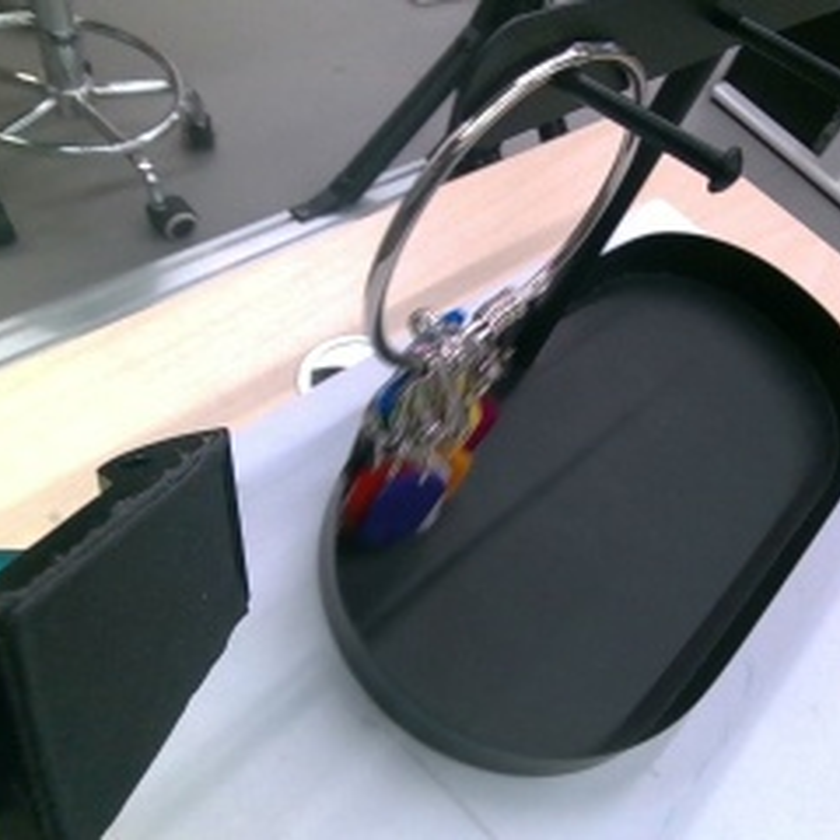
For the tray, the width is 5.1in.
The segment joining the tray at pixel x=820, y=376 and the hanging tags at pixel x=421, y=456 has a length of 10.2in.
